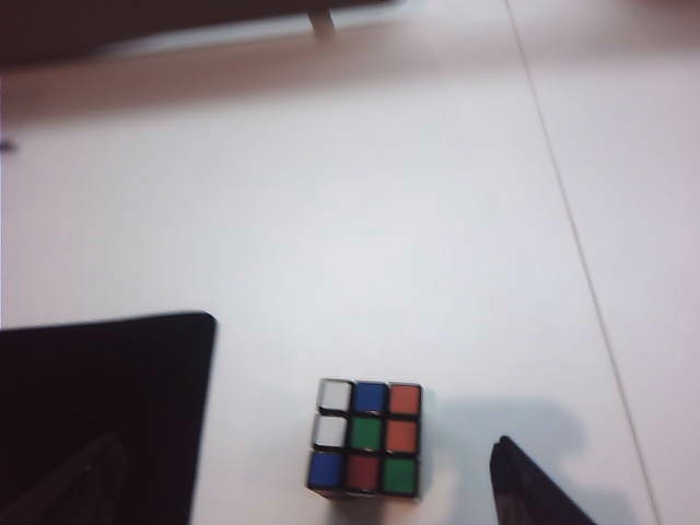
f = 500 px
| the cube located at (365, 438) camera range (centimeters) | 26 |
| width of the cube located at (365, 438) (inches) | 2 |
